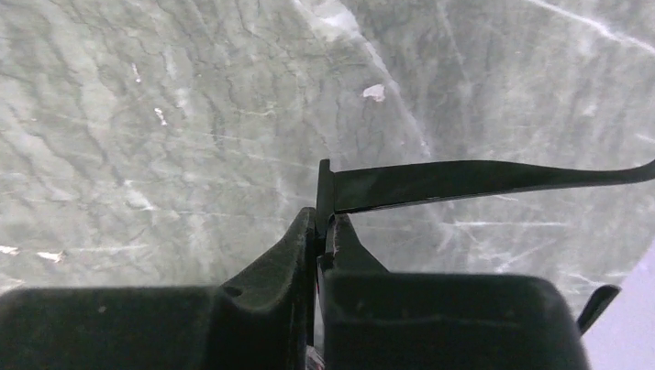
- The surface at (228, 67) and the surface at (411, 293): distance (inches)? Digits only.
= 4.9
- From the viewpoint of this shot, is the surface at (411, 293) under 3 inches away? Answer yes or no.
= Yes
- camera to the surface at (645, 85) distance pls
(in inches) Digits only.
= 7.8
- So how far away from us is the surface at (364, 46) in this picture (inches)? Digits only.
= 5.8
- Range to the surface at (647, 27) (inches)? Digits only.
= 6.9
